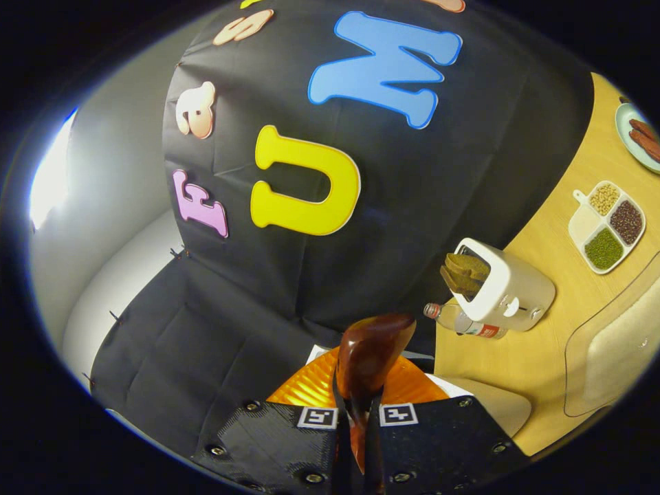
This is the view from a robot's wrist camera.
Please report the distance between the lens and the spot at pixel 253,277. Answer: 81.5 cm
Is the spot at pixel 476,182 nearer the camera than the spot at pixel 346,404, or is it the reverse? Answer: the spot at pixel 346,404
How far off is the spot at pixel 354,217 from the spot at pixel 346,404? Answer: 53.6 cm
